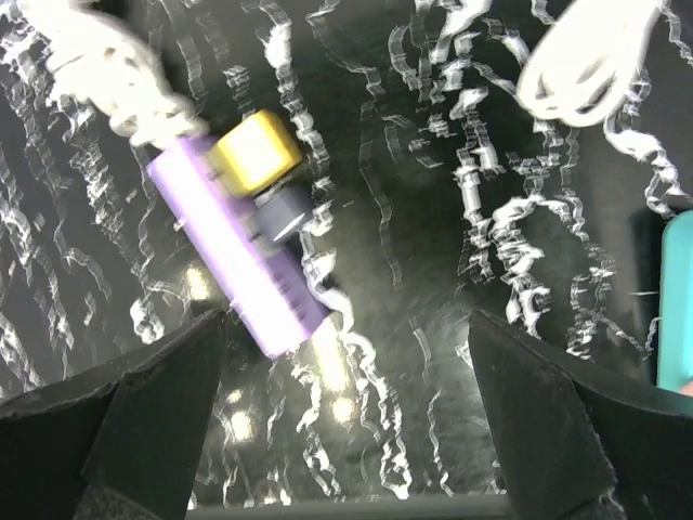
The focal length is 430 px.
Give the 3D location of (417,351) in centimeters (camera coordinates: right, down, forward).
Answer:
(4.9, 6.4, 31.4)

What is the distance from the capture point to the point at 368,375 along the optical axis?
0.327m

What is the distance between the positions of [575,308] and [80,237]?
0.398 m

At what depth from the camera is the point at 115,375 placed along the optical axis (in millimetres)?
89

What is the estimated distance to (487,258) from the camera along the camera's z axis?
28.8 cm

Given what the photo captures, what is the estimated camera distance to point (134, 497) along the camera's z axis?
0.087m

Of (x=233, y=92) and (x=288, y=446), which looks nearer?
(x=233, y=92)

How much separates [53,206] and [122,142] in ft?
0.312

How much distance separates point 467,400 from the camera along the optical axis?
313 mm

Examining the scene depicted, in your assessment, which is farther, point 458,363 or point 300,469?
point 300,469

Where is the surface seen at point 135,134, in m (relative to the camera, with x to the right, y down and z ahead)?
(-0.154, -0.093, 0.301)

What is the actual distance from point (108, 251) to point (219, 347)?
277 millimetres

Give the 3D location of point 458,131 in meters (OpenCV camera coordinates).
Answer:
(0.070, -0.087, 0.276)

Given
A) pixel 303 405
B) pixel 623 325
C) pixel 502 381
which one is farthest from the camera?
pixel 303 405

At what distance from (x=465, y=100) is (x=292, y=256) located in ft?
0.531

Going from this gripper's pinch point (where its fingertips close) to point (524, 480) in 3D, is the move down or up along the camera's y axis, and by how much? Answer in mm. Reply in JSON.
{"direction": "down", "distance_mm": 33}

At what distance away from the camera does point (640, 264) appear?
266mm

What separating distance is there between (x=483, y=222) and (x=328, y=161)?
115 mm

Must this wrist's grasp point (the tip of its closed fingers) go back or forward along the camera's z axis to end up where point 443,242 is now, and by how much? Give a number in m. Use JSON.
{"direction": "forward", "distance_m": 0.144}

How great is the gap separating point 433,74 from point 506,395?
0.225 meters

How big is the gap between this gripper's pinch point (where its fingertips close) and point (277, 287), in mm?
139

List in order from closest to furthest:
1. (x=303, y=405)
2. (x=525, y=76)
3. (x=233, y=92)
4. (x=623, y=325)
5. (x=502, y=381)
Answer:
1. (x=502, y=381)
2. (x=525, y=76)
3. (x=623, y=325)
4. (x=233, y=92)
5. (x=303, y=405)

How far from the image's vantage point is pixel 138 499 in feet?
0.290

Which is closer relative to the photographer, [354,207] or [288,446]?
[354,207]

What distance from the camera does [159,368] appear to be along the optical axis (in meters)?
0.099

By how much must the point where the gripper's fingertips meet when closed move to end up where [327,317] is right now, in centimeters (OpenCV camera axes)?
(-1.6, 2.1, 17.6)

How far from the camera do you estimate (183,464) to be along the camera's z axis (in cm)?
11.2
